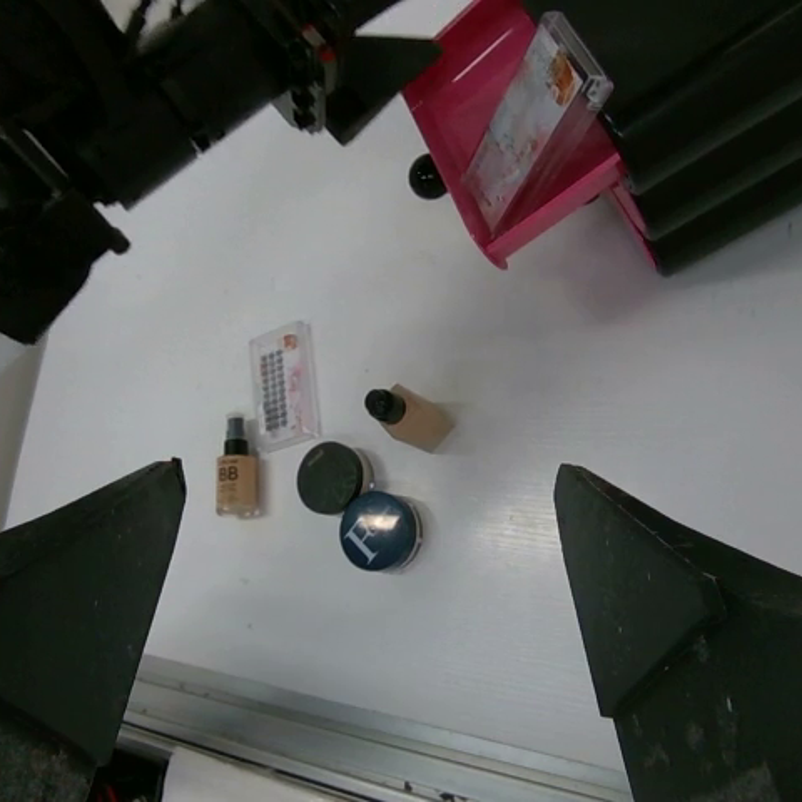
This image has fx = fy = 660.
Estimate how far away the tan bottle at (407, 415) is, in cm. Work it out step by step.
True span ≈ 3.6 cm
Edges: (394, 438), (418, 396)
Span in the image = √((418 - 394)² + (438 - 396)²) = 48 px
Depth = focal length · true span / span in the image = 660 · 3.6 / 48 = 49.5 cm
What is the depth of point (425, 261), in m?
0.592
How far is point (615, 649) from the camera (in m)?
0.109
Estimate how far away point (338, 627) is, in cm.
54.3
